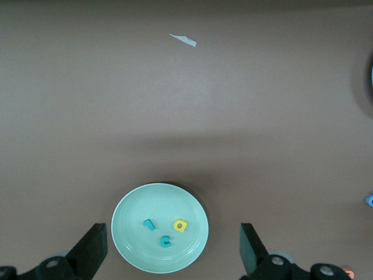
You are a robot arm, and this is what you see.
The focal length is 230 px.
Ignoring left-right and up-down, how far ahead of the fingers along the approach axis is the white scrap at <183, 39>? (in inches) 11.3 inches.
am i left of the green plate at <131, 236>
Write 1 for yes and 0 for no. 0
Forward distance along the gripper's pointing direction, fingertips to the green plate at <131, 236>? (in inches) 11.8 inches or so.
